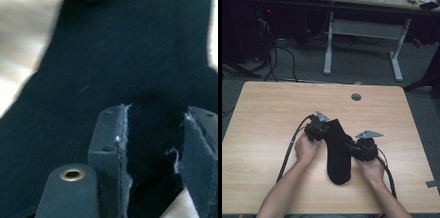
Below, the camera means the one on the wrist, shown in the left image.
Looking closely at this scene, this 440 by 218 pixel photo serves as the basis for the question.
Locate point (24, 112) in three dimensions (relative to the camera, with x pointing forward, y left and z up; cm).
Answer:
(14.9, 4.2, -0.2)

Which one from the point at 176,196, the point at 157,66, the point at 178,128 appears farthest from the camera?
the point at 157,66

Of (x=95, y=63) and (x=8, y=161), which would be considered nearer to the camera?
(x=8, y=161)

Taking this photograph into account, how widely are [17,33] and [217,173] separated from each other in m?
0.158

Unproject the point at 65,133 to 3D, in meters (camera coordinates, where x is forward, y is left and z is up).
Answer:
(0.136, 0.020, -0.012)

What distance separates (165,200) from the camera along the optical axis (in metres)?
0.104

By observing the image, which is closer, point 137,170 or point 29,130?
point 137,170

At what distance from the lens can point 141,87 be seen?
14.5 cm

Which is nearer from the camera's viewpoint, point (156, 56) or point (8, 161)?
point (8, 161)

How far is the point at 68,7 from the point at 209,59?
0.311ft

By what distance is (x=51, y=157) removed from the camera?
0.416 feet

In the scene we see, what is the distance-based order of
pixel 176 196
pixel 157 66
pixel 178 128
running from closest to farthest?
1. pixel 176 196
2. pixel 178 128
3. pixel 157 66

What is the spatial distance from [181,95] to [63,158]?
6.4 cm

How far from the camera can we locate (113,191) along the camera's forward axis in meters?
0.076

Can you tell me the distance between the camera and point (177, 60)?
158 mm

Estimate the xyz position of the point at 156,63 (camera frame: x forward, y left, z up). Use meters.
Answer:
(0.157, -0.026, 0.025)

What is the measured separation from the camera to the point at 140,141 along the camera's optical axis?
4.81 inches

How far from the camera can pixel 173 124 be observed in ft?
0.417

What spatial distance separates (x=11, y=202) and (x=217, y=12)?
0.154 meters

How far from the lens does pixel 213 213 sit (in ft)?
0.241

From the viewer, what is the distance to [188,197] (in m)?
0.101

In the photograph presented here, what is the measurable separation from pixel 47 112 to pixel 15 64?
0.046m

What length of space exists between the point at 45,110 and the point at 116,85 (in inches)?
1.47
